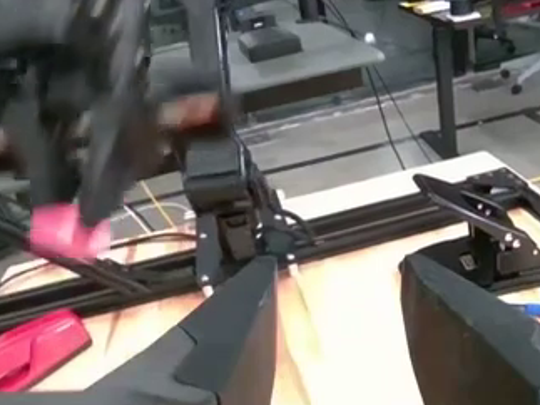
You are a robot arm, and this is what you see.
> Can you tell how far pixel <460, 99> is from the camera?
Roughly 349.7 cm from the viewpoint.
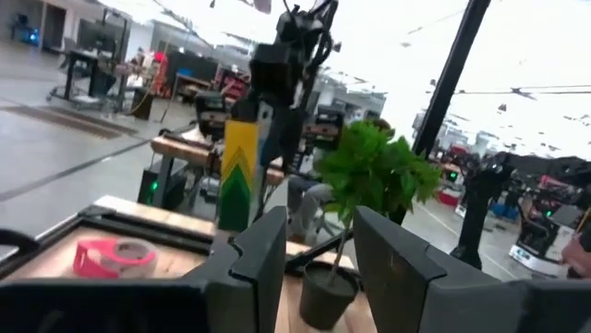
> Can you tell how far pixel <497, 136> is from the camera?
Roughly 491.7 cm from the viewpoint.
